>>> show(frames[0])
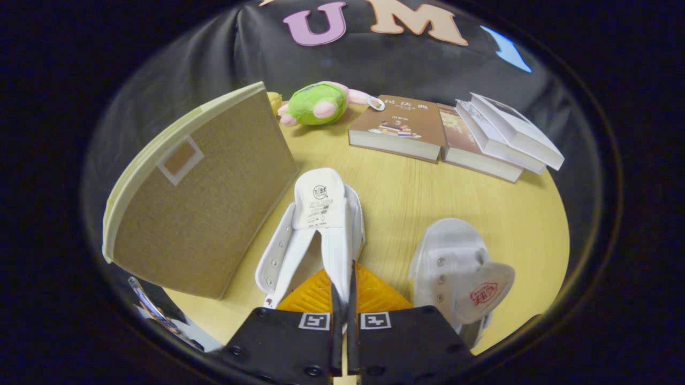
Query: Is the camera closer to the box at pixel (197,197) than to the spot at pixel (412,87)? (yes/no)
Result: Yes
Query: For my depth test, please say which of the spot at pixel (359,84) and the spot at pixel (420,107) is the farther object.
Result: spot at pixel (359,84)
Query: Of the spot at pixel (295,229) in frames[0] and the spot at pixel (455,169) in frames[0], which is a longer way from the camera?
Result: spot at pixel (455,169) in frames[0]
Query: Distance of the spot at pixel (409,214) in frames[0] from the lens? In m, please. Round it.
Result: 0.21
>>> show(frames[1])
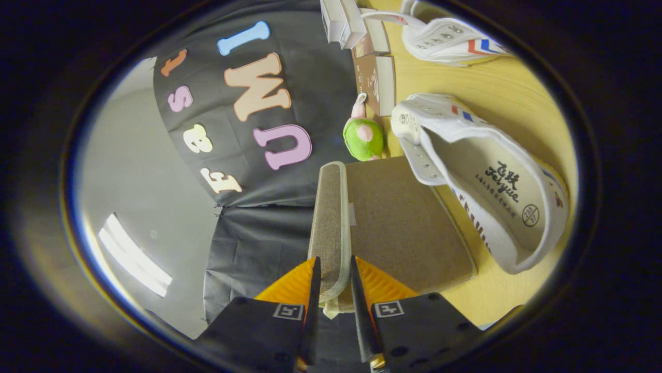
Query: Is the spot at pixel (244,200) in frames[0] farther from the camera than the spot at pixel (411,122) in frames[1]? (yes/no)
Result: Yes
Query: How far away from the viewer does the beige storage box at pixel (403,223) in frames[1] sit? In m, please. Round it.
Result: 0.18
